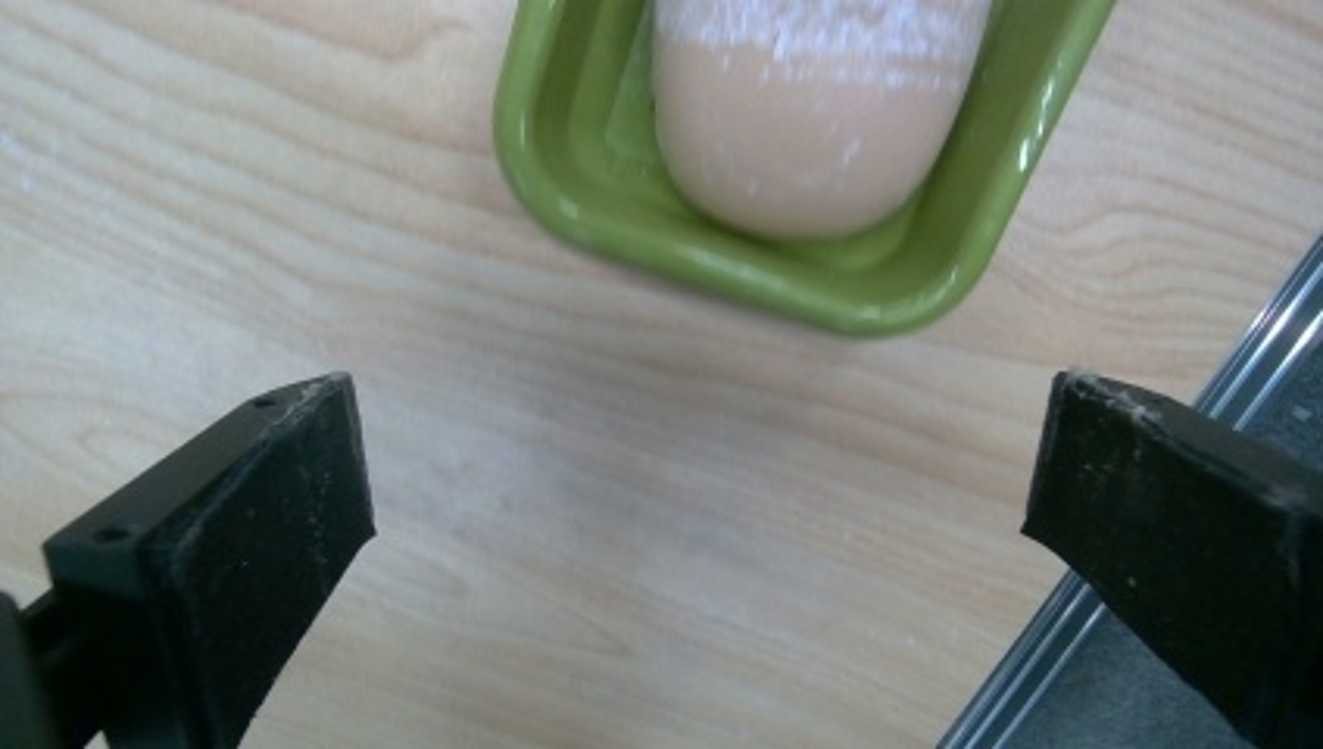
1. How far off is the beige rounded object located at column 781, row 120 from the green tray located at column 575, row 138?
1.4 inches.
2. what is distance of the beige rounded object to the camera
4.2 inches.
